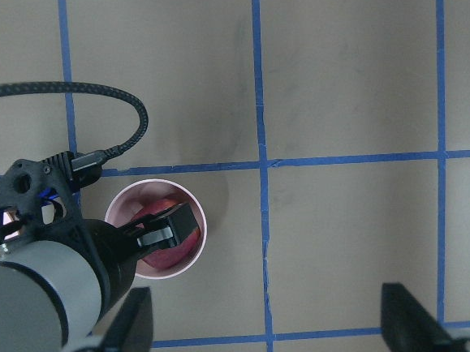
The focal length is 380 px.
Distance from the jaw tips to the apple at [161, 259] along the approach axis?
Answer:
roughly 28.9 cm
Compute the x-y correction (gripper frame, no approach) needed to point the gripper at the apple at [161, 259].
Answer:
left 10.5 cm, down 9.6 cm
